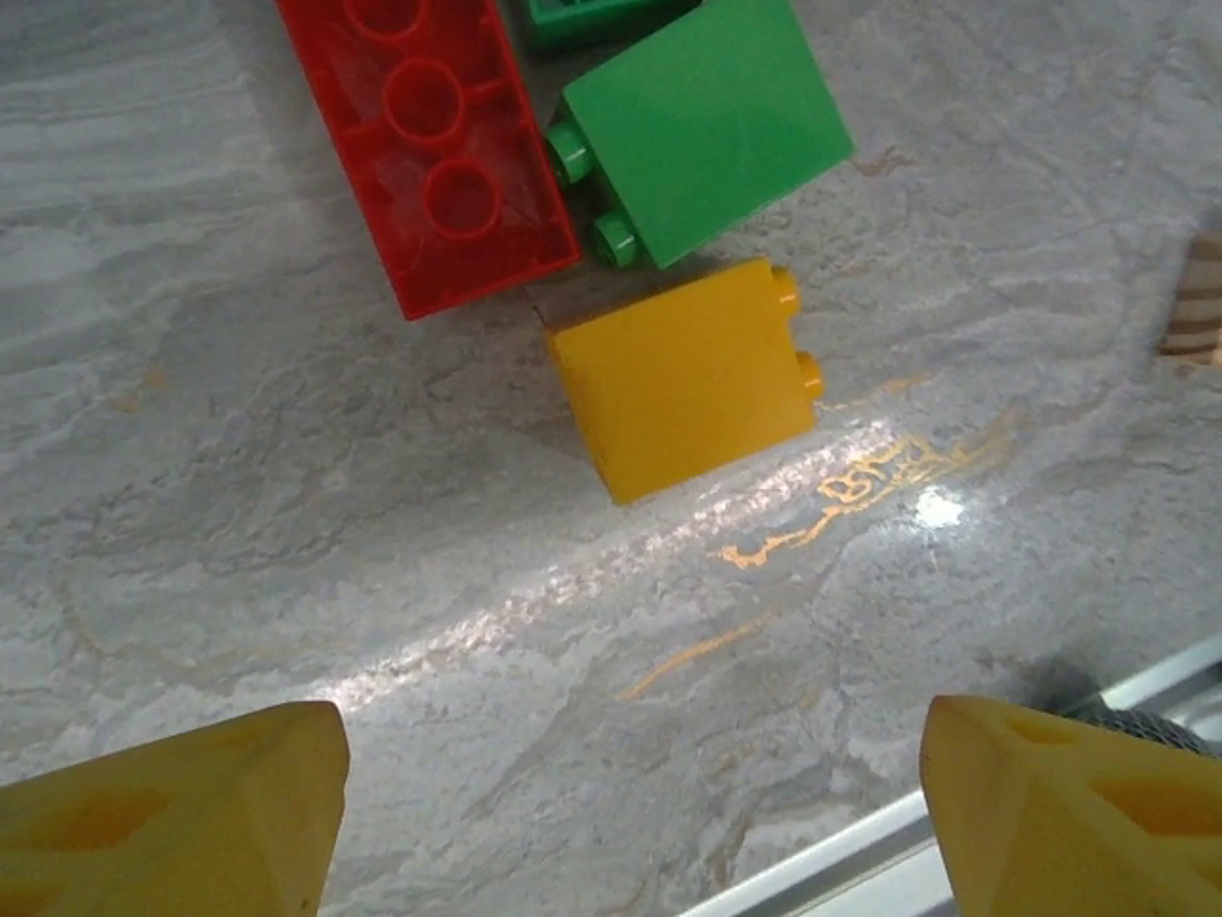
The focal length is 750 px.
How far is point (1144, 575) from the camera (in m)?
0.189
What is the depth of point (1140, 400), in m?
0.178
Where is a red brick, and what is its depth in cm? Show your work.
Pixel: (430, 144)
Opposite edges: (341, 162), (526, 97)
Apparent size = √((526 − 341)² + (162 − 97)²) = 196 px
True size ≈ 3.1 cm
Depth = focal length × true size ÷ apparent size = 750 × 3.1 ÷ 196 = 11.9 cm
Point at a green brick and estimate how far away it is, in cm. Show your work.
Pixel: (707, 125)
Opposite edges: (638, 42), (744, 217)
Apparent size = √((744 − 638)² + (217 − 42)²) = 205 px
True size ≈ 3.1 cm
Depth = focal length × true size ÷ apparent size = 750 × 3.1 ÷ 205 = 11.3 cm
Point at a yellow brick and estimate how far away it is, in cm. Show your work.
Pixel: (686, 379)
Opposite edges: (577, 423), (794, 342)
Apparent size = √((794 − 577)² + (423 − 342)²) = 232 px
True size ≈ 4.0 cm
Depth = focal length × true size ÷ apparent size = 750 × 4.0 ÷ 232 = 12.9 cm
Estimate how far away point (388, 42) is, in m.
0.116
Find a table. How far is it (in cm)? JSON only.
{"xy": [289, 575], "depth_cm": 15.5}
